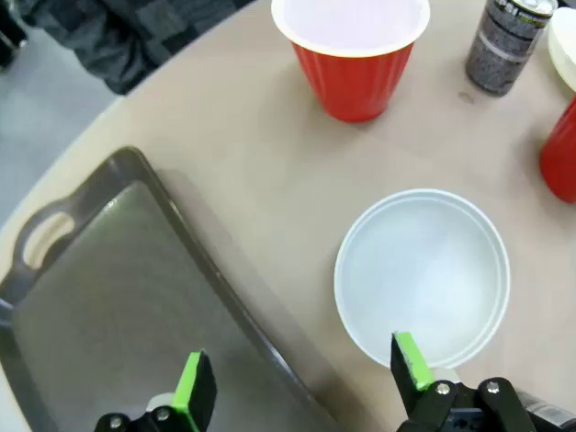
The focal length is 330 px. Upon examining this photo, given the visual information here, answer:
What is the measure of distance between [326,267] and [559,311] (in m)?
0.232

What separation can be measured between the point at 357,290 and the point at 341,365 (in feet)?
0.192

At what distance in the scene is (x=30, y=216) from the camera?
10.33 inches

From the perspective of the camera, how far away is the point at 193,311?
243 millimetres

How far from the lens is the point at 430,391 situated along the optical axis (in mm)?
86

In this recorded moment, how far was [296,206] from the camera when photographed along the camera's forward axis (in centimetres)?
25.6

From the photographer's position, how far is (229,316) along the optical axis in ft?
0.787

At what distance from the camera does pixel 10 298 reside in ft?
0.798

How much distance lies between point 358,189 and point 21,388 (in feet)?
1.238

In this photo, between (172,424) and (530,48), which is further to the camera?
(530,48)

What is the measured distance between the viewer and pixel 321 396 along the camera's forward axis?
0.747 ft

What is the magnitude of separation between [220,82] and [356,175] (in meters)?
0.145

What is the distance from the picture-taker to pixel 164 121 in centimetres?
27.2

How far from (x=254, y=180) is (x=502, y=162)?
221 mm

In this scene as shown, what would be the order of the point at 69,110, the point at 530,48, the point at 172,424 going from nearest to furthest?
the point at 172,424
the point at 530,48
the point at 69,110

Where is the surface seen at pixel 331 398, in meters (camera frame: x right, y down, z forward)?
(0.034, 0.138, 0.226)

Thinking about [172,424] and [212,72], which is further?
[212,72]

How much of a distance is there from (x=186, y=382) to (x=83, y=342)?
0.676 feet

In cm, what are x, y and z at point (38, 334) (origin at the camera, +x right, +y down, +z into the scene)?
(-23.9, 11.2, 24.2)

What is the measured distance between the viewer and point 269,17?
0.289 m

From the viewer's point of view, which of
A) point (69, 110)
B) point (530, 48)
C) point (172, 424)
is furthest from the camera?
point (69, 110)

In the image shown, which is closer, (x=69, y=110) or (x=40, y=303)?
(x=40, y=303)

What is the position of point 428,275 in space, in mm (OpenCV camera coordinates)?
(108, 45, 239)
